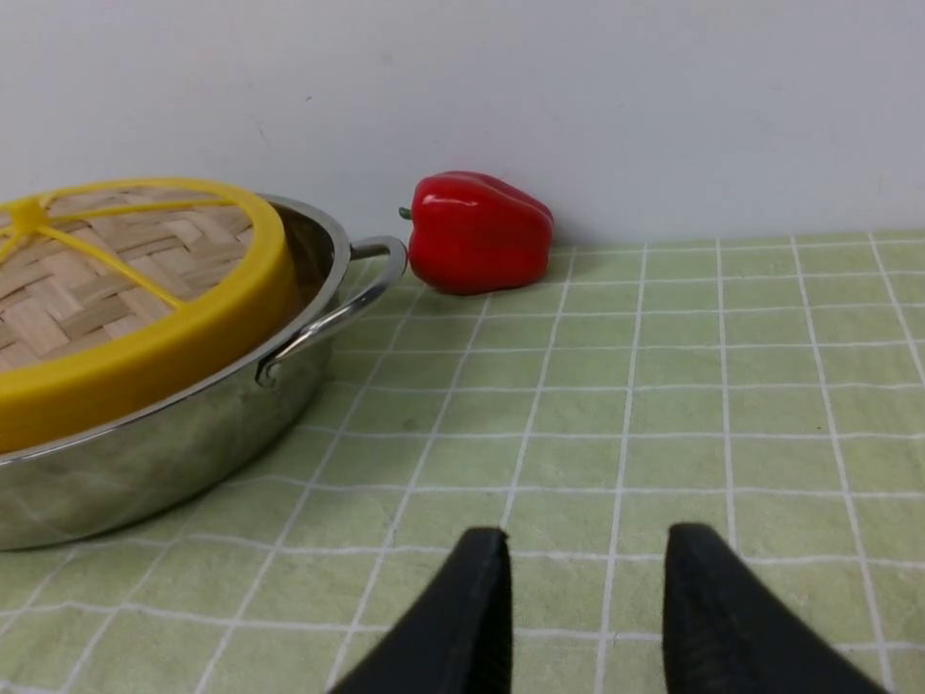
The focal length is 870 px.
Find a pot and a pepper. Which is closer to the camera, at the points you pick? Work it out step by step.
Pot: at (46, 494), depth ≈ 29.3 cm
Pepper: at (483, 225), depth ≈ 45.7 cm
Compare the depths: 29.3 < 45.7
Closer: pot
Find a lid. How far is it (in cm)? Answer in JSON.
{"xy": [110, 285], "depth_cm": 34.1}
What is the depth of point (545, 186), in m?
0.508
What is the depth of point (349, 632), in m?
0.284
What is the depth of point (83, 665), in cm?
28.5
